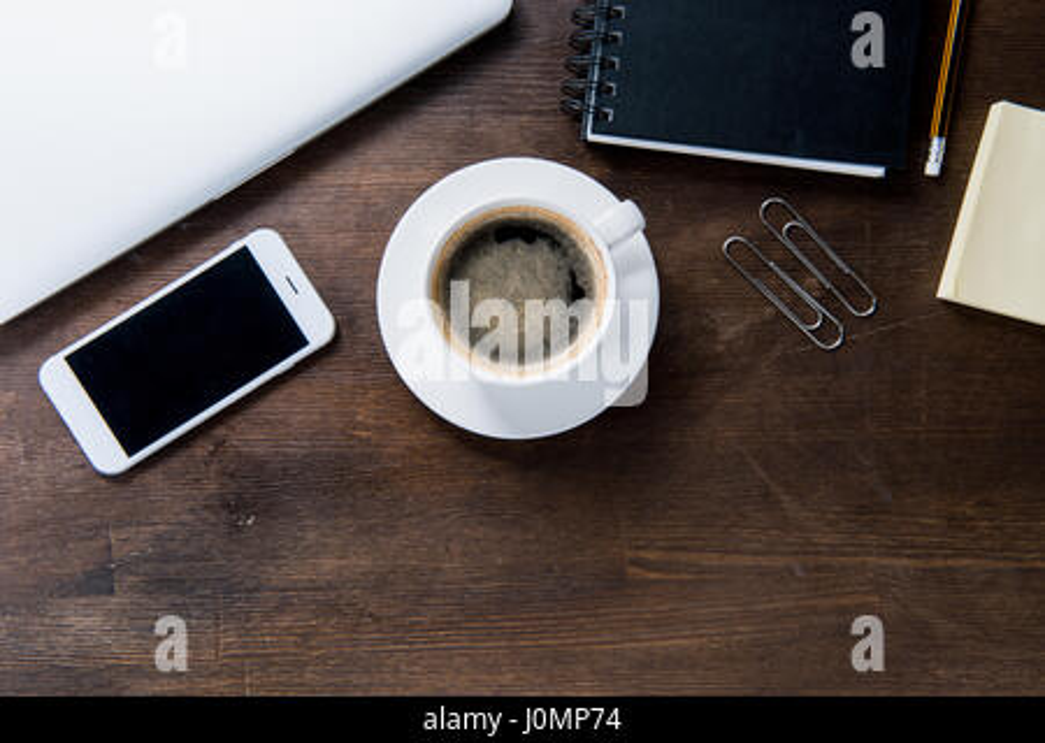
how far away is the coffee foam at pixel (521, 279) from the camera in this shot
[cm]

59.2

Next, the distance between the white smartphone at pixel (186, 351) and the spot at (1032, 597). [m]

0.449

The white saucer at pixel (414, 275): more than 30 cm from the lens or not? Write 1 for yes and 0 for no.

1

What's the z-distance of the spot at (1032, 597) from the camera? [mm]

623

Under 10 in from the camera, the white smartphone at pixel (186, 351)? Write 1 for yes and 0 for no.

0

